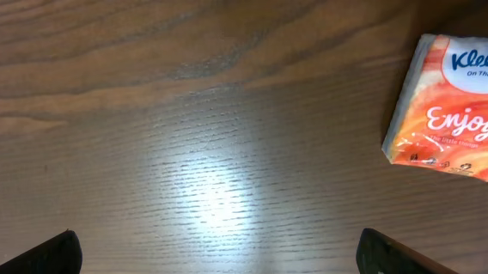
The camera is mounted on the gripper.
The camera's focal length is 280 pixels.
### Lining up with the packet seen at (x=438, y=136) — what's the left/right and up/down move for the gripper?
The planar move that aligns the end effector with the packet is 11.8 centimeters right and 1.9 centimeters up.

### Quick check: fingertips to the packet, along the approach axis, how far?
The packet lies ahead of the gripper tips, along the gripper axis, by 6.5 centimeters.

